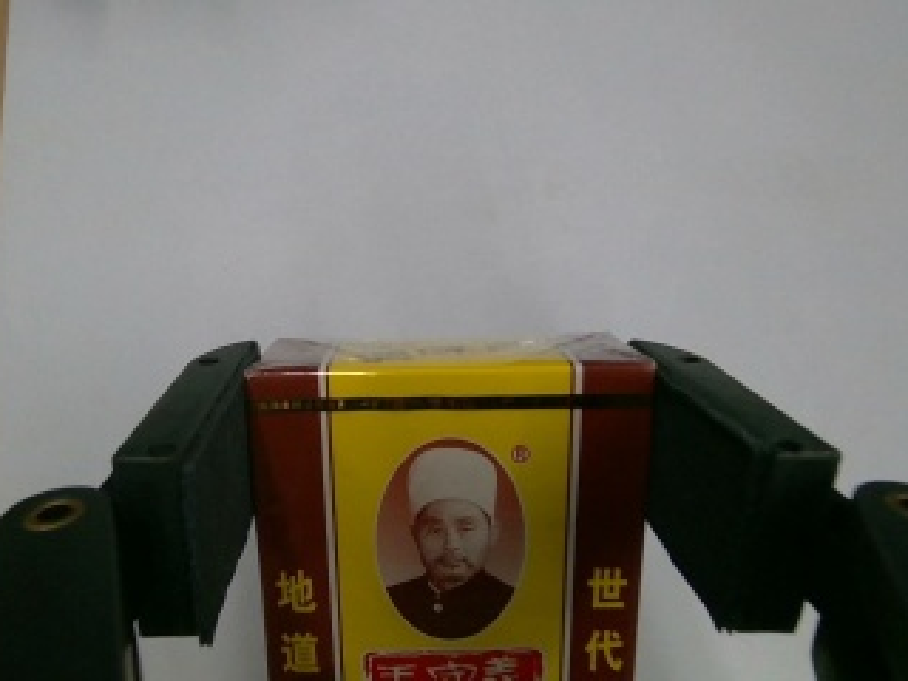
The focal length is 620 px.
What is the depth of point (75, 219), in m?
0.186
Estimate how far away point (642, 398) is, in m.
0.080
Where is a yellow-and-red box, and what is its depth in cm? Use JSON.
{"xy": [452, 452], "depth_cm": 8.0}
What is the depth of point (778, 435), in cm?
6.5
